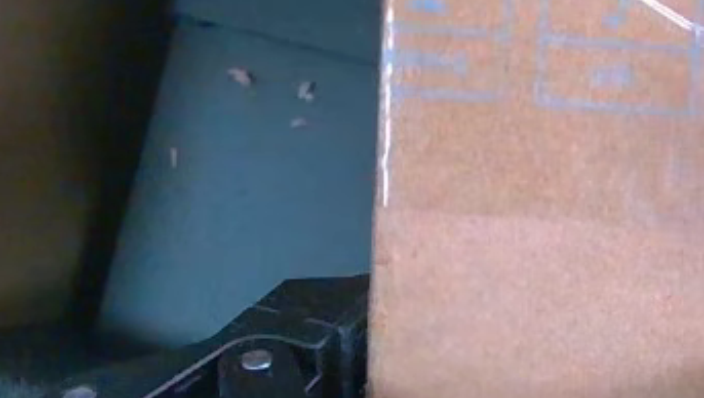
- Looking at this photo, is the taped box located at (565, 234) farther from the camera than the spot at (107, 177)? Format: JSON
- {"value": false}
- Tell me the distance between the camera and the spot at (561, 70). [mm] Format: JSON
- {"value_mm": 120}
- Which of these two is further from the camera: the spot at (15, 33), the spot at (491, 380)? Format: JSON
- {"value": "spot at (15, 33)"}
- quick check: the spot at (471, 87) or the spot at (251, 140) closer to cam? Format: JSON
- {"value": "spot at (471, 87)"}
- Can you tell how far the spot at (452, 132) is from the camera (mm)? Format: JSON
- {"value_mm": 122}
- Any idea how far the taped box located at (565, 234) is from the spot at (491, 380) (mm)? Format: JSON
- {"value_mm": 23}
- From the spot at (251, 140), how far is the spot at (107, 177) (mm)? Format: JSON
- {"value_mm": 98}
